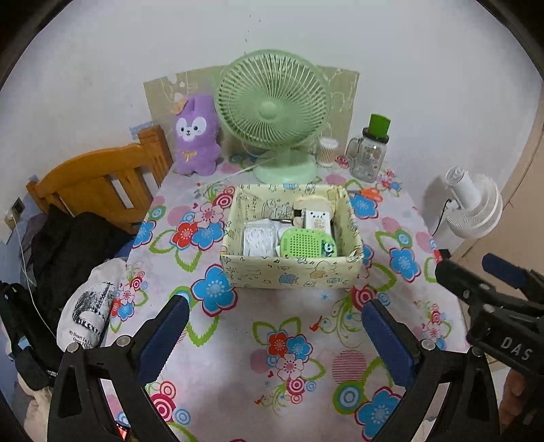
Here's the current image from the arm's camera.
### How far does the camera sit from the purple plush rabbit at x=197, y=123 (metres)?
0.449 m

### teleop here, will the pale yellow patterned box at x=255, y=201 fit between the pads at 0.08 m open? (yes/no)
No

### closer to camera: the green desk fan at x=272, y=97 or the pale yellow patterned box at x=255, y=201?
The green desk fan

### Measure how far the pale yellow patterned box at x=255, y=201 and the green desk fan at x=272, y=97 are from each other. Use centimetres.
19.2 cm

